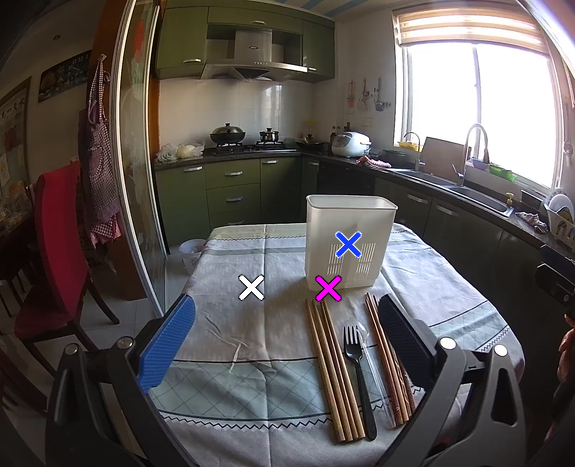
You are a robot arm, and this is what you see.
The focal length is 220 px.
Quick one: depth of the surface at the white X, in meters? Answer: ~0.387 meters
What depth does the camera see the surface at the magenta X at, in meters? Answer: ~0.381 meters
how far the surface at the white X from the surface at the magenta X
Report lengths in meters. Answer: ~0.137 meters
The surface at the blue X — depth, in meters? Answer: ~0.339 meters
